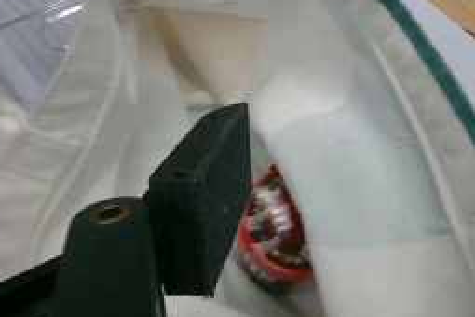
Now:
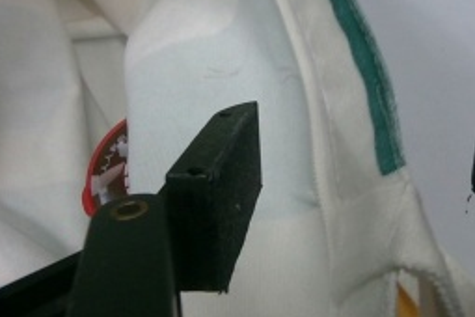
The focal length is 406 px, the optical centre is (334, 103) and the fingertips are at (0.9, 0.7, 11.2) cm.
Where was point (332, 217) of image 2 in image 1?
[466, 238]
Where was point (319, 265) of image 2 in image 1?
[459, 272]
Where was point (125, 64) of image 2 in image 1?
[265, 131]
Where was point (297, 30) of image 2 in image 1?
[415, 114]
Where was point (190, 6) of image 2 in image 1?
[302, 88]
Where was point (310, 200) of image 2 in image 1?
[439, 229]
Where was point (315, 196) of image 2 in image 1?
[447, 225]
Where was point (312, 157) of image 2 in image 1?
[440, 200]
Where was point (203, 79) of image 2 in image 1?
[334, 145]
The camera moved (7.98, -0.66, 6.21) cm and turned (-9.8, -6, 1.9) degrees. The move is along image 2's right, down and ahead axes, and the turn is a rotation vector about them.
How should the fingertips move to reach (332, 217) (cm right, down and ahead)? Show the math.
Match in image 1: (466, 238)
Lens distortion: small
With the camera's turn undone = (466, 238) rotated by (9.8, 6, -1.9) degrees = (512, 163)
Shift in x = 512 - 332 = 180 px
Pixels from centre = 512 - 334 = 178 px
Depth = (focal length * move right - pixels from centre * move ahead) / shift = (406 * 7.98 - 178 * 6.21) / 180 = (3239.88 - 1105.38) / 180 = 2134.5 / 180 = 11.9 cm
Right of the camera = (x - centre x) * depth / focal length = (332 - 334) * 11.9 / 406 = -0.1 cm
Down from the camera = (y - centre y) * depth / focal length = (217 - 103) * 11.9 / 406 = 3.3 cm
From the fingertips = (right, down, depth) - fingertips = (-0.1, 3.3, 11.9) - (0.9, 0.7, 11.2) = (-1.0, 2.6, 0.7) cm
Is that point where the fingertips would close? no
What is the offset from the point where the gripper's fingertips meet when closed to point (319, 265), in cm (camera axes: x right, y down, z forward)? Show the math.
Match in image 1: (459, 272)
Lens distortion: small
With the camera's turn undone = (459, 272) rotated by (9.8, 6, -1.9) degrees = (504, 195)
Shift in x = 504 - 319 = 185 px
Pixels from centre = 504 - 334 = 170 px
Depth = (focal length * move right - pixels from centre * move ahead) / shift = (406 * 7.98 - 170 * 6.21) / 185 = (3239.88 - 1055.7) / 185 = 2184.18 / 185 = 11.8 cm
Right of the camera = (x - centre x) * depth / focal length = (319 - 334) * 11.8 / 406 = -0.4 cm
Down from the camera = (y - centre y) * depth / focal length = (265 - 103) * 11.8 / 406 = 4.7 cm
From the fingertips = (right, down, depth) - fingertips = (-0.4, 4.7, 11.8) - (0.9, 0.7, 11.2) = (-1.3, 4.0, 0.6) cm
Is that point where the fingertips would close? no
